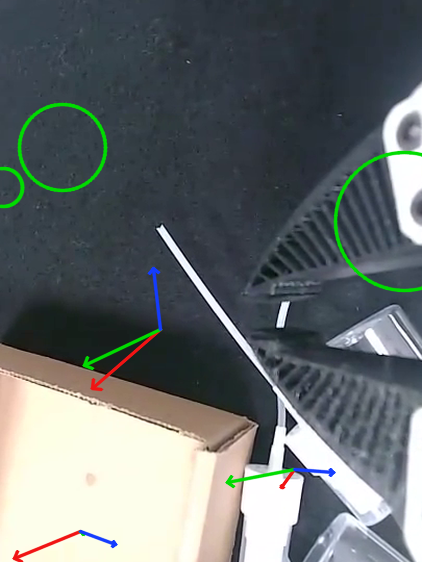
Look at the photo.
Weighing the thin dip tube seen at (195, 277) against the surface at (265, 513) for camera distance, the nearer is the surface at (265, 513).
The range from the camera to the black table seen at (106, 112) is 236 mm.
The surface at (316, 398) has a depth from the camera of 105 mm.
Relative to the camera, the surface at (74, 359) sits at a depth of 232 mm.
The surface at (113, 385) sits 202 mm from the camera.
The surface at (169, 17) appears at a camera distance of 227 mm.
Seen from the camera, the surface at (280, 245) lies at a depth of 118 mm.
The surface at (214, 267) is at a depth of 210 mm.
